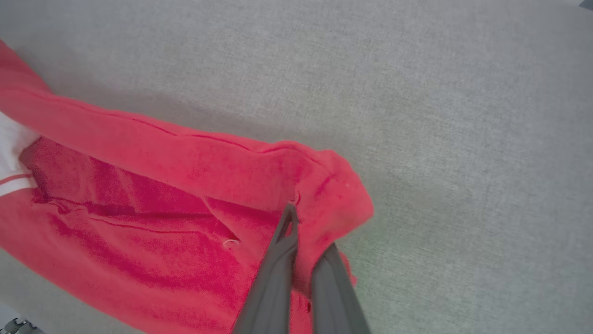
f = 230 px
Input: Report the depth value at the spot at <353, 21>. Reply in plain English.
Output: The spot at <353, 21> lies at roughly 21.0 centimeters from the camera.
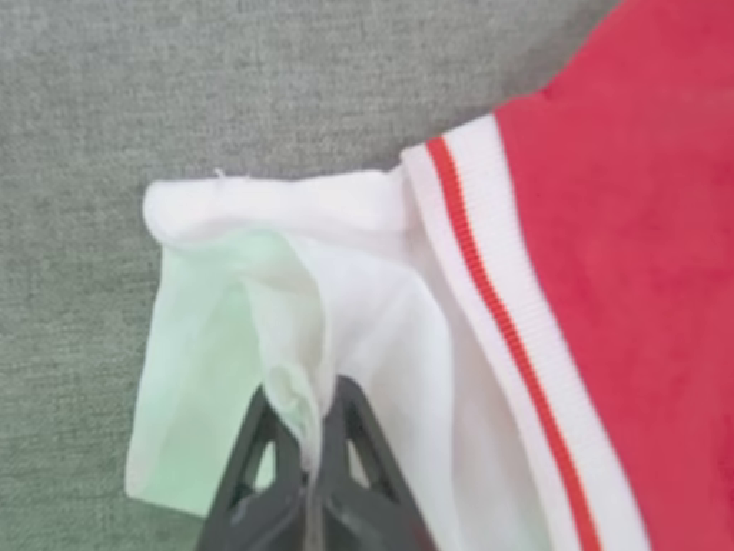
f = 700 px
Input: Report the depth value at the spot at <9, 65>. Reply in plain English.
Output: The spot at <9, 65> lies at roughly 13.7 centimeters from the camera.
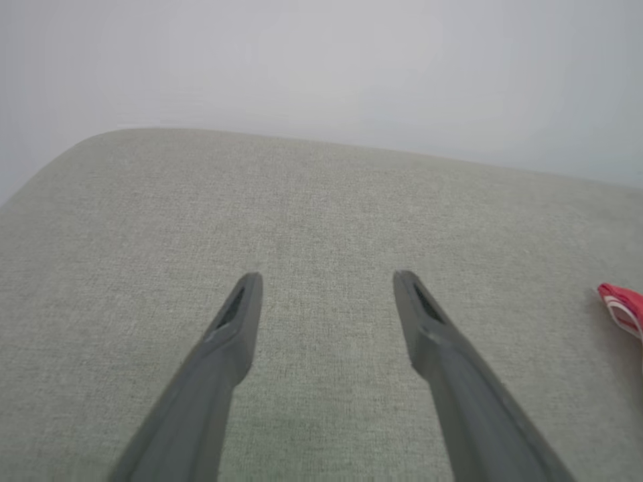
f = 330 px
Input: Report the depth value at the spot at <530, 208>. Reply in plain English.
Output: The spot at <530, 208> lies at roughly 29.3 centimeters from the camera.
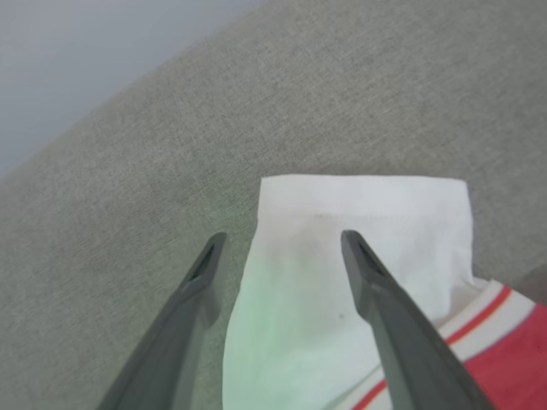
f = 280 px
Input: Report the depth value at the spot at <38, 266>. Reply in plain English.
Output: The spot at <38, 266> lies at roughly 19.7 centimeters from the camera.
